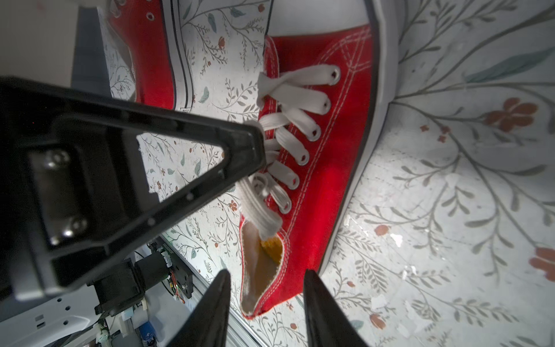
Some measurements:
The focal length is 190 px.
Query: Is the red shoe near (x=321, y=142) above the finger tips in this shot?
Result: Yes.
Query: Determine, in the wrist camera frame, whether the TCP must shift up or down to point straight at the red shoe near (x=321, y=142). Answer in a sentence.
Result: It's up.
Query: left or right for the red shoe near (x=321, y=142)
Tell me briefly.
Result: Right, as far as I can tell.
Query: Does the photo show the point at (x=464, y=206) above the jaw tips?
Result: Yes.
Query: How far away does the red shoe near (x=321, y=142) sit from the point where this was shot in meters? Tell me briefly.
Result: Somewhere near 0.122 m.
